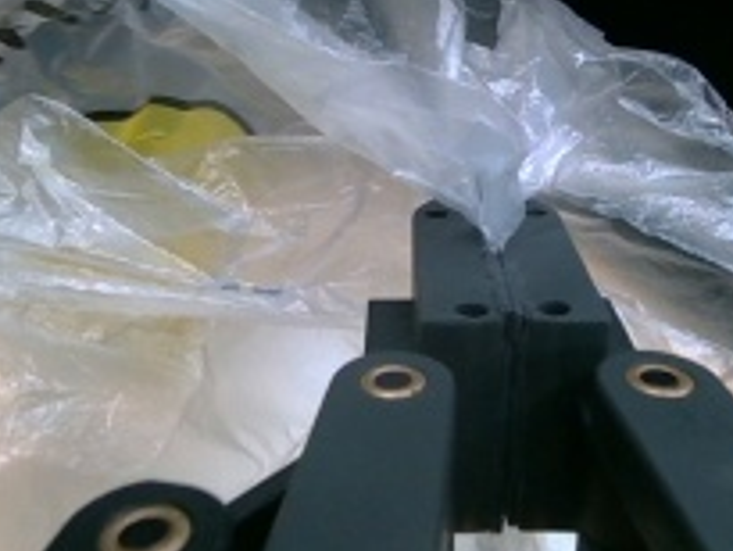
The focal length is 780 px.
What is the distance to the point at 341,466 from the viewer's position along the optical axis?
63mm

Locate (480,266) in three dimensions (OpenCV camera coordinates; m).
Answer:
(0.014, -0.001, 0.094)

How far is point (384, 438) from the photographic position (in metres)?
0.066

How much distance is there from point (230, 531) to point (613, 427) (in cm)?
3.4

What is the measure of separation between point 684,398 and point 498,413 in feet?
0.067

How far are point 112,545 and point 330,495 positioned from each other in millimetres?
16

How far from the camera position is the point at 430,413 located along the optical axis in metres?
0.069

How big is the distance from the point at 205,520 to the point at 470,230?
0.060 meters

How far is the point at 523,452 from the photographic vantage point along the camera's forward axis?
84 millimetres

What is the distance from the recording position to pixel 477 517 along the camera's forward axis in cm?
8.6

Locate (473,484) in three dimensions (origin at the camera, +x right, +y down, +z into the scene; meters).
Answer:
(0.012, 0.022, 0.085)

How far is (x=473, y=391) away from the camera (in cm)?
8.3

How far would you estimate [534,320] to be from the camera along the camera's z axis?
0.266 ft

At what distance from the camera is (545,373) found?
0.082 metres

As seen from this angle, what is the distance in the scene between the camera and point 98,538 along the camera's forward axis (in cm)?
5.9

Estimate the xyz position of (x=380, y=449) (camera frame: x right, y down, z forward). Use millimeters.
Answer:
(1, 14, 65)

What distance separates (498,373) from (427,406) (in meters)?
0.015
